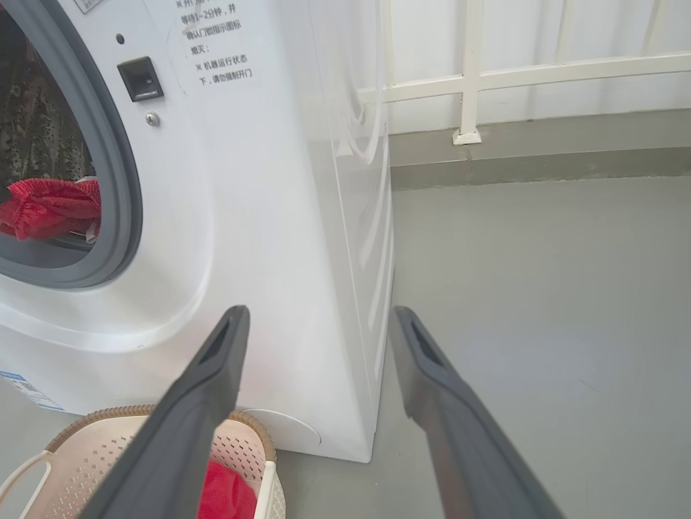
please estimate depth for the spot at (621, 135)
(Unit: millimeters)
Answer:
916
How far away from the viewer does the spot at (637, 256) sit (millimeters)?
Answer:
681
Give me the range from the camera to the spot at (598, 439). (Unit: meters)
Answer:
0.433
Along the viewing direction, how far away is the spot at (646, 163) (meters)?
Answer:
0.885
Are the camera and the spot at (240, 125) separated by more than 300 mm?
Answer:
No
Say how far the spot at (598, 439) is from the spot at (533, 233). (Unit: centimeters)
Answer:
44.4
